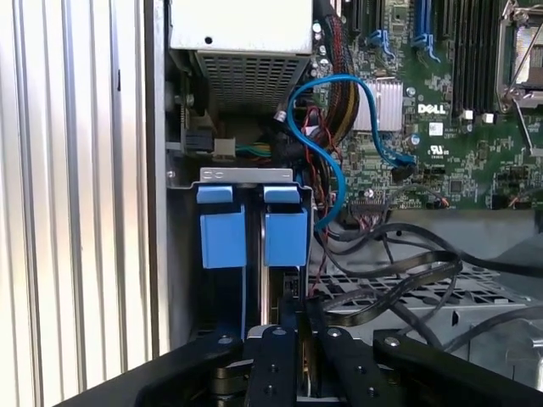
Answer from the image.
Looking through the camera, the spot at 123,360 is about 307mm away.
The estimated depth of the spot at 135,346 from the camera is 307mm.
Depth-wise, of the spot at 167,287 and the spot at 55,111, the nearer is the spot at 167,287.
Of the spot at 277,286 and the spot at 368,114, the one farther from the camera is the spot at 368,114.
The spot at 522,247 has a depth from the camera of 268mm.
